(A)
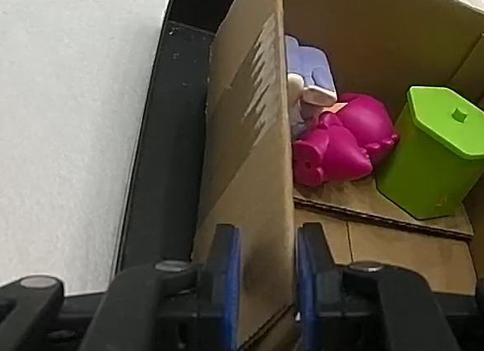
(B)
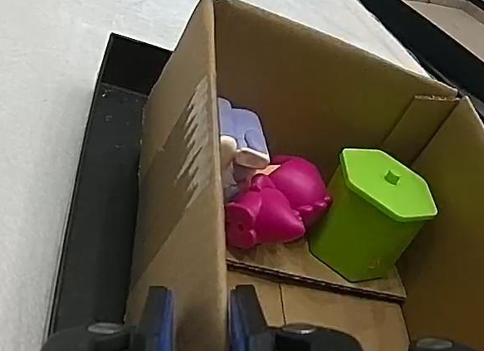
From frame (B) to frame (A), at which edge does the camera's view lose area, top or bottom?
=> Top
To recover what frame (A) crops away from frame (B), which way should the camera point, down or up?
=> Up
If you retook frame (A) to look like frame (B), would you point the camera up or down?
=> Up
